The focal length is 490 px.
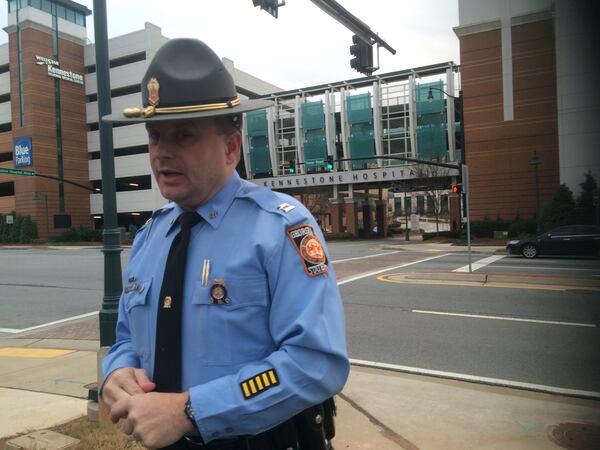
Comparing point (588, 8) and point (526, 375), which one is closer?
point (588, 8)

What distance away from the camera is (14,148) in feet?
161

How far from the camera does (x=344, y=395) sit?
460 cm

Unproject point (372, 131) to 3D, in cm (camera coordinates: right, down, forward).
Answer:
(682, -879, 4584)

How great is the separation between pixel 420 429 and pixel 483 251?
2233 cm

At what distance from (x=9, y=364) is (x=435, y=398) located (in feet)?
17.2

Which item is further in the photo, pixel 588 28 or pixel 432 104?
pixel 432 104

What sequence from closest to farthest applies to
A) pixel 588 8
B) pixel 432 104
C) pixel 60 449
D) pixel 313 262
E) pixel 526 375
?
pixel 588 8, pixel 313 262, pixel 60 449, pixel 526 375, pixel 432 104

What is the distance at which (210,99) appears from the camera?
5.33 ft

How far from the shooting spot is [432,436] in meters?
3.68

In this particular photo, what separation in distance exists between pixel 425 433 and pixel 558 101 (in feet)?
9.72

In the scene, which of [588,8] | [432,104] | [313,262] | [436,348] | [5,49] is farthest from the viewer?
[5,49]

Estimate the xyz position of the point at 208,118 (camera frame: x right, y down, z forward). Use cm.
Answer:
(-31, -36, 163)

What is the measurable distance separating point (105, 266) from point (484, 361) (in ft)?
14.7

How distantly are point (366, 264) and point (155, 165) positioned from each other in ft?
54.7

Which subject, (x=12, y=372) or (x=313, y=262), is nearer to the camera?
(x=313, y=262)

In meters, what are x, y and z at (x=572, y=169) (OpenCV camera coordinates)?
(1.02, -0.21, 1.83)

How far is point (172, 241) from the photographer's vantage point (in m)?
1.73

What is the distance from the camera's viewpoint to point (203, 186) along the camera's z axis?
167 cm

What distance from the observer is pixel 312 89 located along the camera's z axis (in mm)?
49438

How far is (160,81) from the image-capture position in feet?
5.43

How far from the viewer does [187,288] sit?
1577 millimetres

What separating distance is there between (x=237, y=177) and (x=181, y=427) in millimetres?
854
